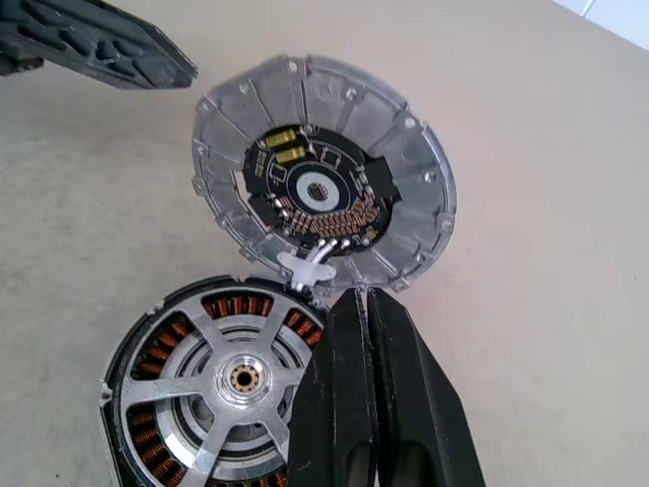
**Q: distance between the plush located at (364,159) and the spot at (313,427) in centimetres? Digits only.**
No plush in view

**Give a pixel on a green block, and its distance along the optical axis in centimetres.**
Not in this picture

**distance from camera to the spoked rotor located at (228,381) in centimetres? Digits only.**
12.4

**Tell me the distance from the camera to the spot at (305,280). Report lengths in centimetres. Digits only.**
13.6

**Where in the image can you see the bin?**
Not found

